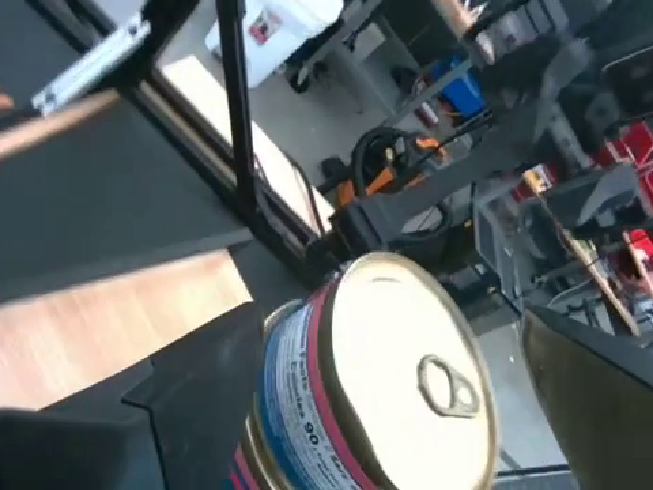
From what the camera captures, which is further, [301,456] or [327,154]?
[327,154]

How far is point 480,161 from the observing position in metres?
0.601

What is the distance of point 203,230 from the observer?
0.566 m

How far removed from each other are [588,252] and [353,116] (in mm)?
2014

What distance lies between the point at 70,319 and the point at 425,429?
233 millimetres

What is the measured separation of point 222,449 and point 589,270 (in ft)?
11.716

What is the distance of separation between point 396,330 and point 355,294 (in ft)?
0.060

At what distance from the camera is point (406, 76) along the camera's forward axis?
3.093m

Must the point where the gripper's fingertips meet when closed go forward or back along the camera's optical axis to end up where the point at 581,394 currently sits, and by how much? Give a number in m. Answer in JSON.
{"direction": "back", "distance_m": 0.030}

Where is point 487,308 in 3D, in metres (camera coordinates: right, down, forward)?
(0.839, 0.329, 2.231)

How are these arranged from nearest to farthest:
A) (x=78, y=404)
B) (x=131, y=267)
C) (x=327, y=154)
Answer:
(x=78, y=404), (x=131, y=267), (x=327, y=154)

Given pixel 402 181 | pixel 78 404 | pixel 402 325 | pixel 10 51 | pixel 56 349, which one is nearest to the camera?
pixel 78 404

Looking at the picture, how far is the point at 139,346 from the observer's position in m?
0.292

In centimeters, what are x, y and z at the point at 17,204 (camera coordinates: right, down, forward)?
(-28.9, -3.8, 42.6)

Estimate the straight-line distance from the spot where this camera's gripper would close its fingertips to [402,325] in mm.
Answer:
36

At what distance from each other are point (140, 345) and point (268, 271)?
1.069ft

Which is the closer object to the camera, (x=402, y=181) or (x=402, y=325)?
(x=402, y=325)

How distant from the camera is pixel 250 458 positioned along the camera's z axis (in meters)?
0.134

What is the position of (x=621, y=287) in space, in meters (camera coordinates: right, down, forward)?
(2.428, 0.353, 3.448)

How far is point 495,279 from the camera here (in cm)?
222.9

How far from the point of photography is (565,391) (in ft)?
0.275

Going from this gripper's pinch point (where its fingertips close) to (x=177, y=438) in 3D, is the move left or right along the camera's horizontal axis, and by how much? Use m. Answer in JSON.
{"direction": "left", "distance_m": 0.039}

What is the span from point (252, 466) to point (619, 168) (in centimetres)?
28.0

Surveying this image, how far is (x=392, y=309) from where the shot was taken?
0.471 feet

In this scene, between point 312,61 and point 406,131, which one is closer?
point 406,131

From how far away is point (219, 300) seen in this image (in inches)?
13.84

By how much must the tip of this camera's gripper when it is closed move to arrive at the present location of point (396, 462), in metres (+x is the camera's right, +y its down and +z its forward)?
(0.001, 0.038, 0.006)
